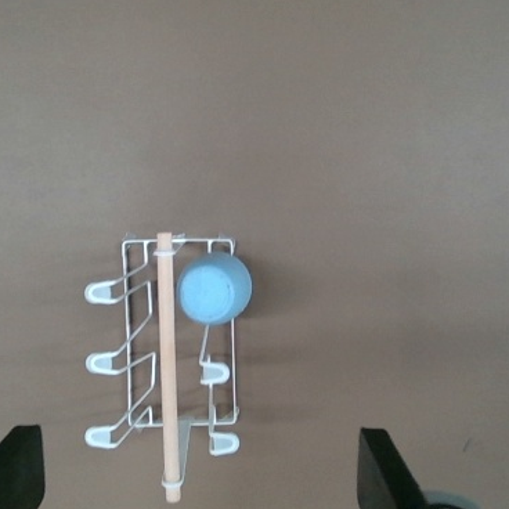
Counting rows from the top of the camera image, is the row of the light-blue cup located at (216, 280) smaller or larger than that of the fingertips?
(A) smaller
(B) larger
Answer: (A) smaller
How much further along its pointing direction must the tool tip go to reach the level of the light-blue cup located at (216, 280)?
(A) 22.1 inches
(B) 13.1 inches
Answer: (B) 13.1 inches
